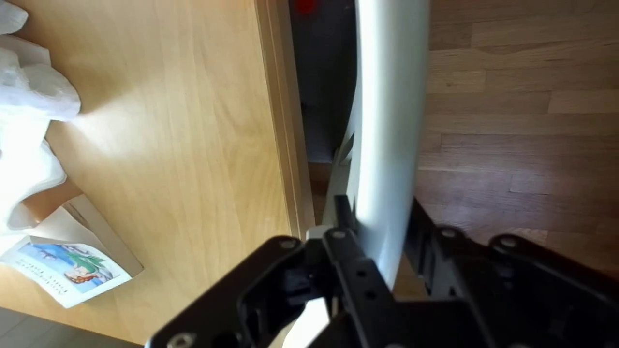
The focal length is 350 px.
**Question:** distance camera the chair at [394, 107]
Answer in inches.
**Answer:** Roughly 4.7in

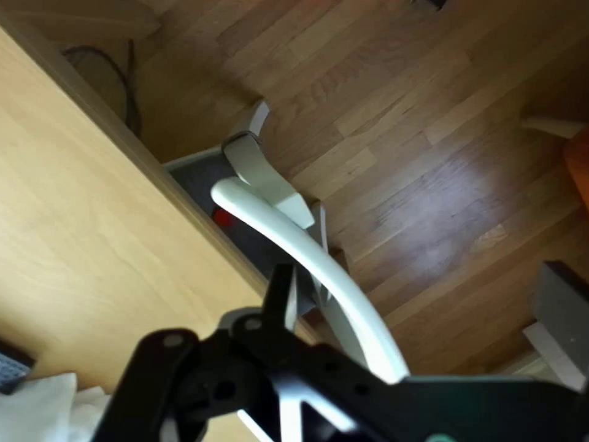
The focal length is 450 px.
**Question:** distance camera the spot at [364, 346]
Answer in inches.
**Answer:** Roughly 17.6in

